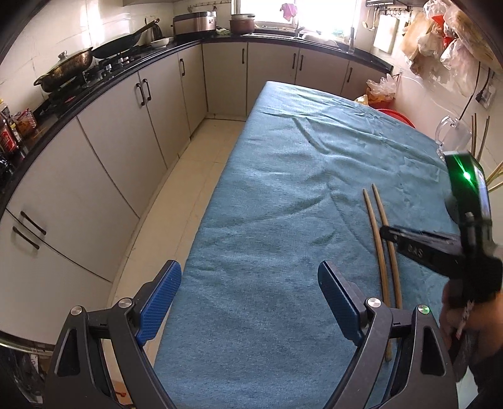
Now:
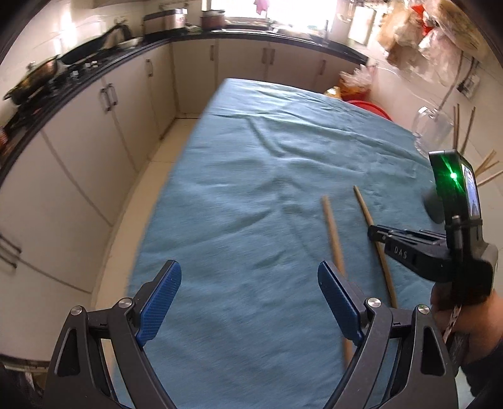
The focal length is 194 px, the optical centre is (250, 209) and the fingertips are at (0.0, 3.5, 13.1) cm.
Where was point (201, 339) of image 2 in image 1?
[264, 310]
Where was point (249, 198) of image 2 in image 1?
[303, 186]
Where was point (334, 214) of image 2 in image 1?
[373, 205]
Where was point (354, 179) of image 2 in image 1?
[387, 178]
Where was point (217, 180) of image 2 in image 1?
[274, 168]
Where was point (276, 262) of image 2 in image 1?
[328, 241]
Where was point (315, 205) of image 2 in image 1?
[357, 196]
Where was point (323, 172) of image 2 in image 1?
[362, 169]
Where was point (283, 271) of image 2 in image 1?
[335, 249]
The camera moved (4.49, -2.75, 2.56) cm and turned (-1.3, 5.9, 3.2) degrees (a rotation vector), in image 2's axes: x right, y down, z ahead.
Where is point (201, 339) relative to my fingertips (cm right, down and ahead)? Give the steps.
Match in image 1: (264, 310)
Lens distortion: too large to triangulate
Depth ≈ 14.3 cm
Right of the camera ≈ -4.4 cm
Down from the camera ≈ 11.8 cm
From the fingertips = (right, down, depth) − fingertips = (-4.4, 11.8, 14.3) − (0.0, 3.5, 13.1) = (-4.4, 8.3, 1.2) cm
Between the fingers? no
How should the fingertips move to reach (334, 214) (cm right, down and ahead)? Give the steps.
Match in image 1: (373, 205)
Lens distortion: too large to triangulate
Depth ≈ 23.5 cm
Right of the camera ≈ 11.1 cm
Down from the camera ≈ 0.6 cm
From the fingertips = (right, down, depth) − fingertips = (11.1, 0.6, 23.5) − (0.0, 3.5, 13.1) = (11.1, -2.9, 10.4) cm
Between the fingers? no
